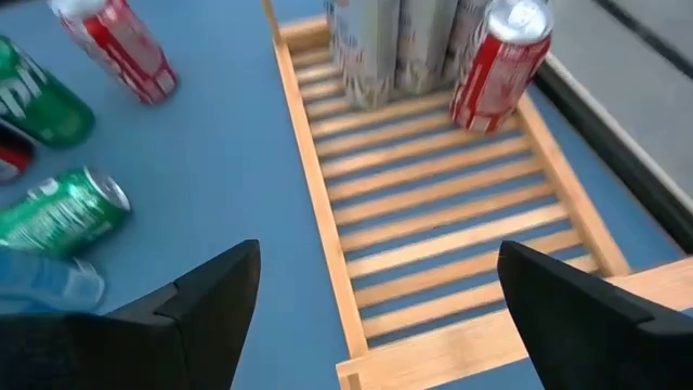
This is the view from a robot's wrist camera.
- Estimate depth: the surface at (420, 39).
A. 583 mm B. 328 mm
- B.
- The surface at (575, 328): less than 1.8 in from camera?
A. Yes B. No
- B.
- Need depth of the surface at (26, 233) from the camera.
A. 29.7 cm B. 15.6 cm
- A.
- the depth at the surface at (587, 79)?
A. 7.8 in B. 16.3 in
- B.
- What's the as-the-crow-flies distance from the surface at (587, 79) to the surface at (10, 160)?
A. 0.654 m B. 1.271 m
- A.
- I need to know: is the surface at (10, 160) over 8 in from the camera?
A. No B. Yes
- B.
